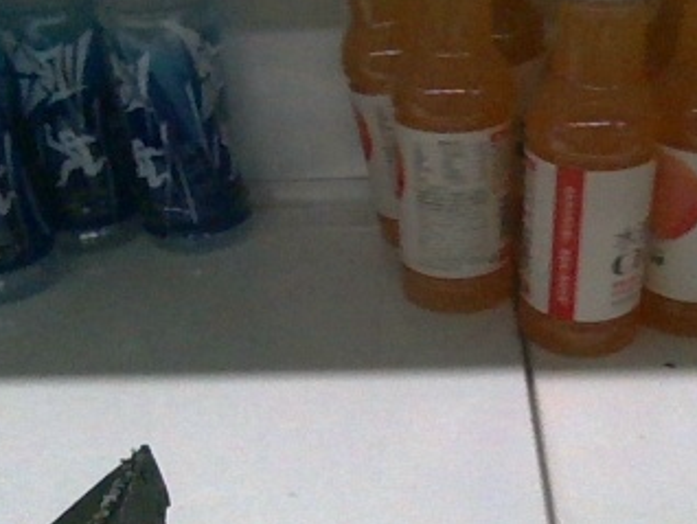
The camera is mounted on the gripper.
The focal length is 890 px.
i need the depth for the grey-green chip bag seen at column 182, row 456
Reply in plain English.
I'd need a view that shows the grey-green chip bag, and this one doesn't.

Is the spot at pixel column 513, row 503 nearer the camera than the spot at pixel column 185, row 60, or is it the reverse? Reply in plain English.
Of the spot at pixel column 513, row 503 and the spot at pixel column 185, row 60, the shallower in depth is the spot at pixel column 513, row 503.

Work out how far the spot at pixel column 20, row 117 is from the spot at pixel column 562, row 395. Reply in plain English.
Straight-line distance, the spot at pixel column 20, row 117 to the spot at pixel column 562, row 395: 13.4 inches.

